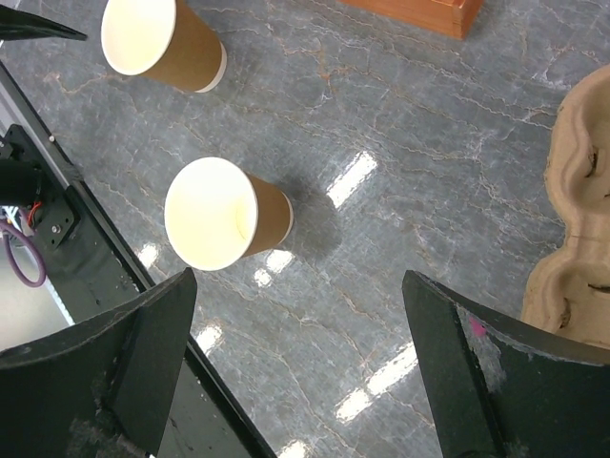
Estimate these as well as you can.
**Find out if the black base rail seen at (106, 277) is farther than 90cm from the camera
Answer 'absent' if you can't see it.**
No

